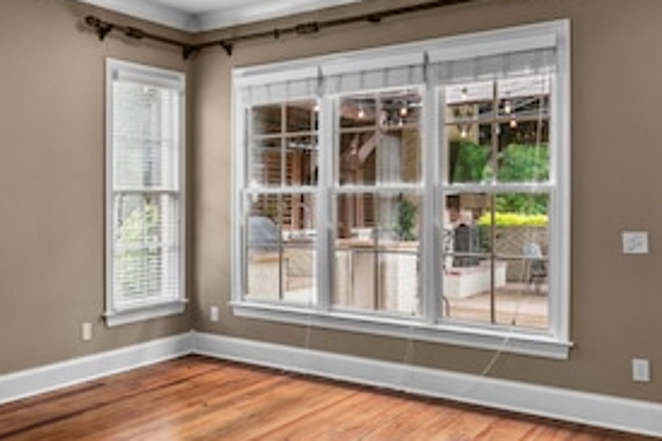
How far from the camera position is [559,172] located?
190 inches

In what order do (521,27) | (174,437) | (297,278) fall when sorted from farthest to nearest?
(297,278), (521,27), (174,437)

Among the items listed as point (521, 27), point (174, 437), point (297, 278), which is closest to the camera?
point (174, 437)

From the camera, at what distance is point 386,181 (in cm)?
548

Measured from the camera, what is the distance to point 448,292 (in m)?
5.26

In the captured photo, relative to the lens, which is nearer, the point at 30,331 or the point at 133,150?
the point at 30,331

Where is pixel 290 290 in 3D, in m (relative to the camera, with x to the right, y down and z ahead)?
(-0.36, 0.55, 5.92)

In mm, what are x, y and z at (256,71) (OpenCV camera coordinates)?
(-624, -1200, 5890)

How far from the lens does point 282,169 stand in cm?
593

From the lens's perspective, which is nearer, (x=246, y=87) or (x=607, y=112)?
(x=607, y=112)

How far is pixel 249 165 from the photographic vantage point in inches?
238

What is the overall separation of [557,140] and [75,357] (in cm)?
352

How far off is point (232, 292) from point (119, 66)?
2055 millimetres

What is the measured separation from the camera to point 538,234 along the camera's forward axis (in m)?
4.95

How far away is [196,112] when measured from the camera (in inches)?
244

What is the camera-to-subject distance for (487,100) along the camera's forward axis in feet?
16.7

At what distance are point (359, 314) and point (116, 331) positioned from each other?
6.03ft

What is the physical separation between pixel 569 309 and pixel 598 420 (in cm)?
66

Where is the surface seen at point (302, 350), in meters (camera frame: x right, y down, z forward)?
(-0.26, 1.01, 5.78)

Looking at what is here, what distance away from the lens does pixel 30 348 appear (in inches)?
186

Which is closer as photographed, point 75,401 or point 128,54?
point 75,401

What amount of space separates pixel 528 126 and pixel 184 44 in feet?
9.25

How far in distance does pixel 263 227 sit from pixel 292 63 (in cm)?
132
